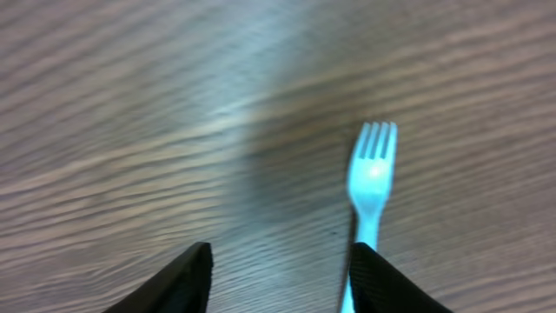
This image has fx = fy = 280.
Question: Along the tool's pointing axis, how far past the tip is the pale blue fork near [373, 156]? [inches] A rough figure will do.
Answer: About 3 inches, forward only.

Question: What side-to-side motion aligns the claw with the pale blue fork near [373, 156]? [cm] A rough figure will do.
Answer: Close to 6 centimetres to the right.

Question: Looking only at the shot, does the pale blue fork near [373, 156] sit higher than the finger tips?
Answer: Yes.

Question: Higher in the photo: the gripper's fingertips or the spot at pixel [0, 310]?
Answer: The gripper's fingertips are higher in the photo.

